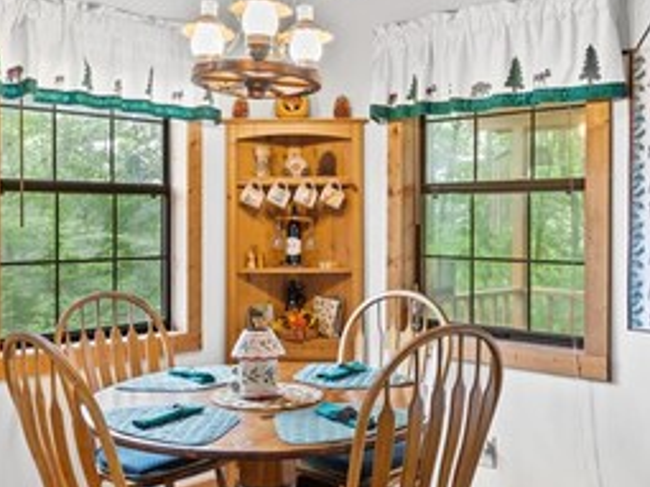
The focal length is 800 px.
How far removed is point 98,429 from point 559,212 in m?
2.26

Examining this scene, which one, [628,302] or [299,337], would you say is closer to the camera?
[628,302]

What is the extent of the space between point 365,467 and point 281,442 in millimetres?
700

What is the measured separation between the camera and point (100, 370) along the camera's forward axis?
3.20m

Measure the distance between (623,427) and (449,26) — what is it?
189cm

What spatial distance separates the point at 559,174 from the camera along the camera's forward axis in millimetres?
3469

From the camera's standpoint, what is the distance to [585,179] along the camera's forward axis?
3.34 m

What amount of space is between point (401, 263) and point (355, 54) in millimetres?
1124

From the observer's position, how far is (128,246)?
3.85 m

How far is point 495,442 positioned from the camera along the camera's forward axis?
11.9ft

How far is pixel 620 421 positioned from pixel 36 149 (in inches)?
106

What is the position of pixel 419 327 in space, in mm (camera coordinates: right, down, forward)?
(425, 377, 3656)

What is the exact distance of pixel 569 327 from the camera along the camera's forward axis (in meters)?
3.47

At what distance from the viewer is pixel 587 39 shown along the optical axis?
3208 mm

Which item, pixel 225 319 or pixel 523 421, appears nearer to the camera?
pixel 523 421

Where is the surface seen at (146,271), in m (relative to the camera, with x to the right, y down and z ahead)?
(-0.88, 0.13, 3.94)

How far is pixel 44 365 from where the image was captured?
3532 millimetres

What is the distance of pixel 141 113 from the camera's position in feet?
12.1

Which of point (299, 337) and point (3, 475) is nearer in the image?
point (3, 475)

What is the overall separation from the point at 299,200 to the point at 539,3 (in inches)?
59.5

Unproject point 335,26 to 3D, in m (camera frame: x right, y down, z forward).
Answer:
(0.05, -1.17, 4.28)
